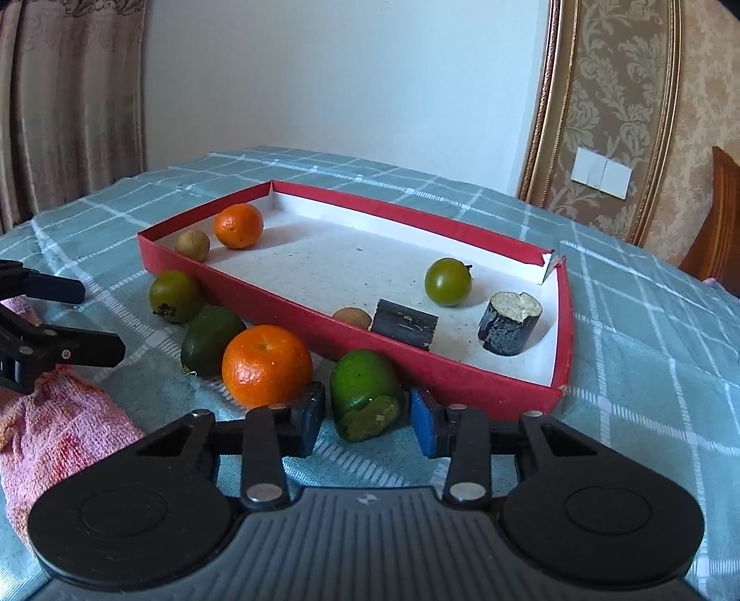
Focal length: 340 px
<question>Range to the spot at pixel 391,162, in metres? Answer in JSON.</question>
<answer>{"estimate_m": 0.874}</answer>
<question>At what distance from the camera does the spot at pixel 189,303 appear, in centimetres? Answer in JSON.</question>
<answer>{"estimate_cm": 19.6}</answer>
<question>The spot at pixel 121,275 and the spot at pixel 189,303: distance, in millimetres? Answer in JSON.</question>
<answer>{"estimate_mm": 112}</answer>
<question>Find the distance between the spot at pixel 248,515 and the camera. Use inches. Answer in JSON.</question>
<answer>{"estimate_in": 1.9}</answer>
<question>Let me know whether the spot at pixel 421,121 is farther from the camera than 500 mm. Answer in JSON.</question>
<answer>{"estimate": true}</answer>
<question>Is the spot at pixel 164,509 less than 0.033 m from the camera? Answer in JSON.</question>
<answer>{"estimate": false}</answer>
